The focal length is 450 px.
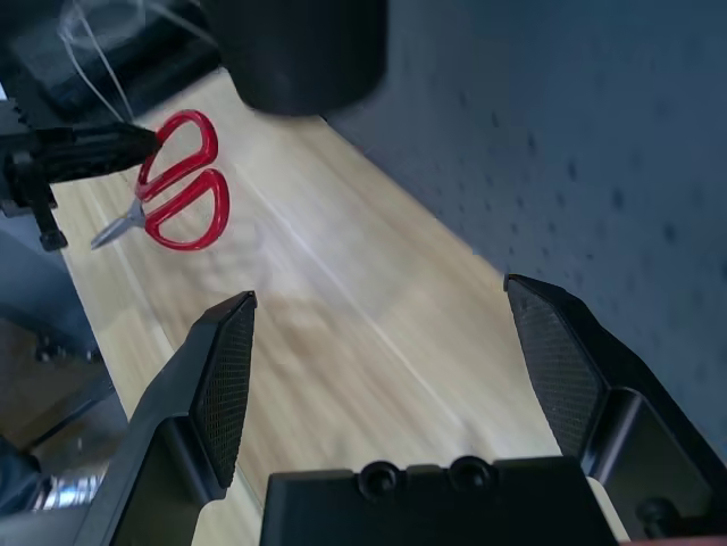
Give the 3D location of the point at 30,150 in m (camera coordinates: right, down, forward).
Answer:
(-0.195, -0.073, 0.264)

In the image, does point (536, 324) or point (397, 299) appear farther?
point (397, 299)

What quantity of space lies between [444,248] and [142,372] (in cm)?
24.6

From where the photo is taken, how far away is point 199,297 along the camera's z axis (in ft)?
1.174

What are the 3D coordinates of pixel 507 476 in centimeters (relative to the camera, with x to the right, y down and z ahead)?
(2.1, 2.8, 6.2)

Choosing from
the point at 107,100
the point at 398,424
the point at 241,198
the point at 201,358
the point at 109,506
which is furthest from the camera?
the point at 107,100

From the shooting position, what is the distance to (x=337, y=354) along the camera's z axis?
31.1 cm

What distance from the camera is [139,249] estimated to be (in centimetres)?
39.5

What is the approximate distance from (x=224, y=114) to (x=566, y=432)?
456 millimetres

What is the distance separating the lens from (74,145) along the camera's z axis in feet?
0.923

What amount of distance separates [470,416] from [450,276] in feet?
0.324

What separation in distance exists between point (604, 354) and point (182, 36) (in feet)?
2.675

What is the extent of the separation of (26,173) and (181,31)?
568mm

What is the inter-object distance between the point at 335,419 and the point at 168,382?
217 mm

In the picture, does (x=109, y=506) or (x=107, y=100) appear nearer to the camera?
(x=109, y=506)

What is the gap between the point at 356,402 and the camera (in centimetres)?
29.2

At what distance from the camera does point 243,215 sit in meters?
0.390

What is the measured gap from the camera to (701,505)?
0.213 feet

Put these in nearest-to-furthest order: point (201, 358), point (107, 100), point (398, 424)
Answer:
point (201, 358) → point (398, 424) → point (107, 100)

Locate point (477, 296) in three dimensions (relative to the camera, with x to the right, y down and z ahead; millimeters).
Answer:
(84, 17, 313)

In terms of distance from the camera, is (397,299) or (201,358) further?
(397,299)

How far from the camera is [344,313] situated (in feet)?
1.068

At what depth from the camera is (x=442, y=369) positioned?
0.960 feet
